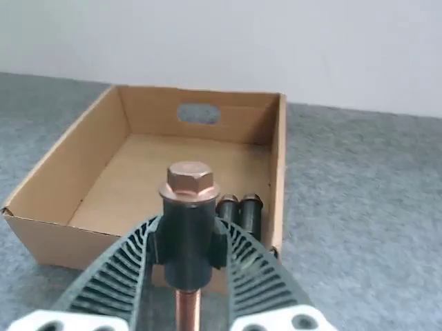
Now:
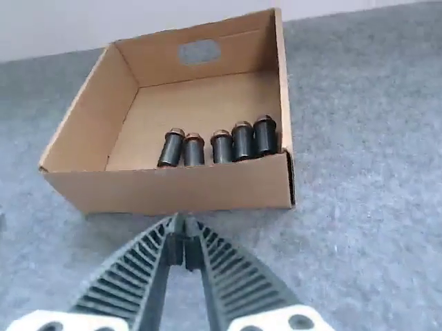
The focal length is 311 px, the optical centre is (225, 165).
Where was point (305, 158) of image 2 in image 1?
[286, 247]
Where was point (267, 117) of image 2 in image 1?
[256, 196]
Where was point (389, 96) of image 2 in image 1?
[373, 200]
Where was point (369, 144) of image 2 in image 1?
[350, 245]
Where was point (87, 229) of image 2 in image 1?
[37, 279]
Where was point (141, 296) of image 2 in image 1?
on the gripper
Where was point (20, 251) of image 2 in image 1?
out of view
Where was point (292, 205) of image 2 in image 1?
hidden
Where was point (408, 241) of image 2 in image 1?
out of view
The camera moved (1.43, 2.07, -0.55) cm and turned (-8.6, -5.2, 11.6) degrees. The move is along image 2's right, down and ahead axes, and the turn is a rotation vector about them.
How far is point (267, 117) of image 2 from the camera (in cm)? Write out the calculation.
Same point in image 1: (256, 196)
Lens distortion: small
Without the rotation = (256, 196) rotated by (8.6, 5.2, -11.6) degrees = (286, 140)
Parallax in y = 140 − 117 = 23 px
Pixels from centre = 140 − 165 = -25 px
Depth = (focal length × move down − pixels from centre × move ahead) / parallax = (311 × 2.07 − (-25) × (-0.55)) / 23 = (643.77 − 13.75) / 23 = 630.02 / 23 = 27.4 cm
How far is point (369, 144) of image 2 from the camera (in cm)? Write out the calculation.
Same point in image 1: (350, 245)
Lens distortion: small
Without the rotation = (350, 245) rotated by (8.6, 5.2, -11.6) degrees = (390, 169)
Parallax in y = 169 − 144 = 25 px
Pixels from centre = 169 − 165 = 4 px
Depth = (focal length × move down − pixels from centre × move ahead) / parallax = (311 × 2.07 − 4 × (-0.55)) / 25 = (643.77 − (-2.2)) / 25 = 645.97 / 25 = 25.8 cm
